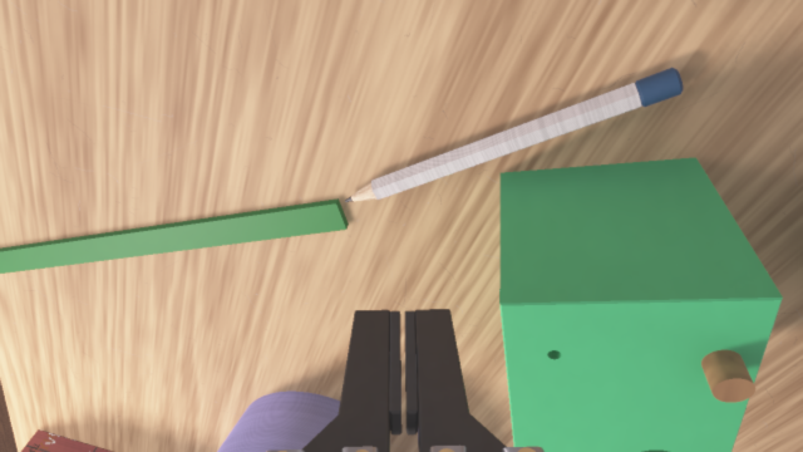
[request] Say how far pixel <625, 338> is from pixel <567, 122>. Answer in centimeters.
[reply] 7.4
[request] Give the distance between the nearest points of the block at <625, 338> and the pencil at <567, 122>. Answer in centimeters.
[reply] 0.9
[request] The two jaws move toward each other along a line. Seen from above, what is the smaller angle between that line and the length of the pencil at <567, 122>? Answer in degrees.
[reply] 27
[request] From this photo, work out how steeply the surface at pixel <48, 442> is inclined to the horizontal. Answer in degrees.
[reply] 90
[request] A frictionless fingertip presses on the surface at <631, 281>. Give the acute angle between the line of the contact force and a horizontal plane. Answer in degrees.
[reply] 0
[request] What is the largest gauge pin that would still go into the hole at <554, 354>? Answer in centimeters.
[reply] 0.4
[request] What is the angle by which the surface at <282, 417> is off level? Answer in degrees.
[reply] 80
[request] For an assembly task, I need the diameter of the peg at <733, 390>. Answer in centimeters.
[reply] 1.0
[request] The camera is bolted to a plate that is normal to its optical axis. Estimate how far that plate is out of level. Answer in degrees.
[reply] 38
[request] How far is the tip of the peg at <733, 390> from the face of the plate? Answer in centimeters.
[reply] 1.0
